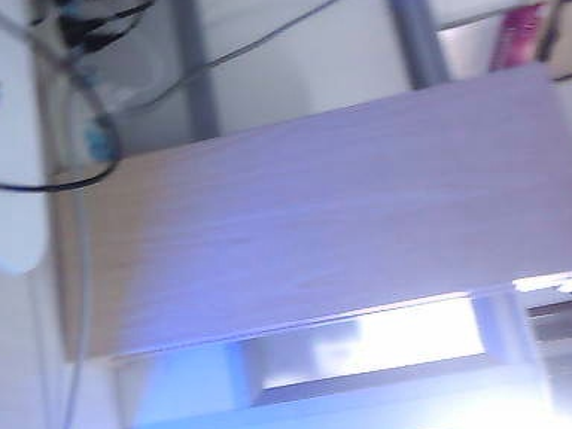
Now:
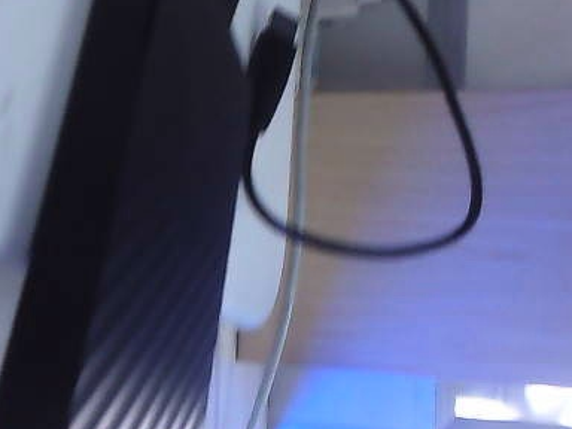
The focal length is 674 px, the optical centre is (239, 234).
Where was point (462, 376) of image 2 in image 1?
[226, 329]
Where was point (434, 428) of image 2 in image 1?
[247, 402]
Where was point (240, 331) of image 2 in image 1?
[66, 338]
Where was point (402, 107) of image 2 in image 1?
[156, 158]
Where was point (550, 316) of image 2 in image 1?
[275, 272]
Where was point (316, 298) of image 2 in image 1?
[118, 301]
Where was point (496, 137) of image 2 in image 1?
[219, 164]
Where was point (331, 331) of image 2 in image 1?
[132, 322]
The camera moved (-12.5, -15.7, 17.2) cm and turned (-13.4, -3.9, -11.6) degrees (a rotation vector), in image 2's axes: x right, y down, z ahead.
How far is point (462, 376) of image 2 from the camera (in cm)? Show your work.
Match in image 1: (226, 329)
Lens distortion: small
With the camera's turn undone = (226, 329) rotated by (13.4, 3.9, 11.6) degrees = (269, 172)
Parallax in y = 172 − 376 = -204 px
Pixels from centre = 172 − 234 = -62 px
Depth = (focal length × move down − pixels from centre × move ahead) / parallax = (674 × (-15.7) − (-62) × 17.2) / (-204) = (-10581.8 − (-1066.4)) / (-204) = -9515.4 / (-204) = 46.6 cm
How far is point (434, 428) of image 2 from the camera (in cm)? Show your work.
Match in image 1: (247, 402)
Lens distortion: small
With the camera's turn undone = (247, 402) rotated by (13.4, 3.9, 11.6) degrees = (275, 245)
Parallax in y = 245 − 428 = -183 px
Pixels from centre = 245 − 234 = 11 px
Depth = (focal length × move down − pixels from centre × move ahead) / parallax = (674 × (-15.7) − 11 × 17.2) / (-183) = (-10581.8 − 189.2) / (-183) = -10771 / (-183) = 58.9 cm
